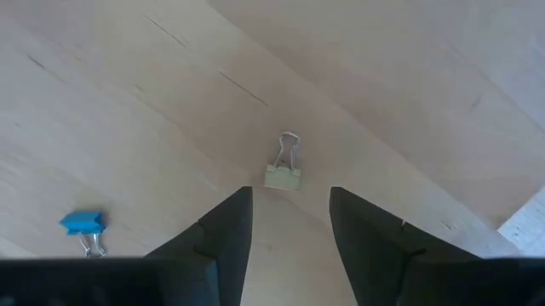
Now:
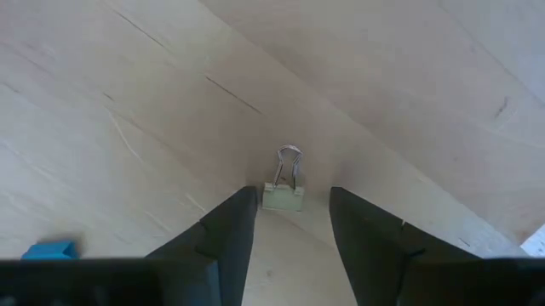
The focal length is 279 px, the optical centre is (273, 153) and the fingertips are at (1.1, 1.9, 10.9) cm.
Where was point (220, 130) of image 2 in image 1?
[231, 120]
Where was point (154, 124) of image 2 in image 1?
[176, 113]
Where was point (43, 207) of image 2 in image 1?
[76, 181]
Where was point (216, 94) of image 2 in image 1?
[228, 88]
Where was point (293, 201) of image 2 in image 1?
[292, 180]
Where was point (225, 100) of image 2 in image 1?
[235, 93]
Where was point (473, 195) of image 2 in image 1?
[452, 184]
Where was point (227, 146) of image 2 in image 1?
[237, 133]
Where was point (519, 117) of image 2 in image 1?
[490, 112]
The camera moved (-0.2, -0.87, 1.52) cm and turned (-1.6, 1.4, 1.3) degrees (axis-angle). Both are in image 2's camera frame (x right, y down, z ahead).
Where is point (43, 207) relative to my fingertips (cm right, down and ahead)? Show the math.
In image 1: (76, 181)
Lens distortion: small
Without the rotation = (76, 181) rotated by (1.6, -1.4, -1.3) degrees = (67, 178)
Disparity in y = 178 - 207 = -29 px
Pixels from centre = 178 - 153 = 25 px
Depth = (focal length * move down - pixels from centre * move ahead) / disparity = (279 * (-0.87) - 25 * 1.52) / (-29) = (-242.73 - 38) / (-29) = -280.73 / (-29) = 9.7 cm
Right of the camera = (x - centre x) * depth / focal length = (43 - 273) * 9.7 / 279 = -8.0 cm
Down from the camera = (y - centre y) * depth / focal length = (207 - 153) * 9.7 / 279 = 1.9 cm
From the fingertips = (right, down, depth) - fingertips = (-8.0, 1.9, 9.7) - (1.1, 1.9, 10.9) = (-9.1, 0.0, -1.2) cm
Is that point where the fingertips would close? no
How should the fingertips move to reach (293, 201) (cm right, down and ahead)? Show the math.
In image 1: (292, 180)
Lens distortion: small
Without the rotation = (292, 180) rotated by (1.6, -1.4, -1.3) degrees = (286, 172)
Disparity in y = 172 - 201 = -29 px
Pixels from centre = 172 - 153 = 19 px
Depth = (focal length * move down - pixels from centre * move ahead) / disparity = (279 * (-0.87) - 19 * 1.52) / (-29) = (-242.73 - 28.88) / (-29) = -271.61 / (-29) = 9.4 cm
Right of the camera = (x - centre x) * depth / focal length = (293 - 273) * 9.4 / 279 = 0.7 cm
Down from the camera = (y - centre y) * depth / focal length = (201 - 153) * 9.4 / 279 = 1.6 cm
From the fingertips = (right, down, depth) - fingertips = (0.7, 1.6, 9.4) - (1.1, 1.9, 10.9) = (-0.4, -0.3, -1.5) cm
Is that point where the fingertips would close? yes
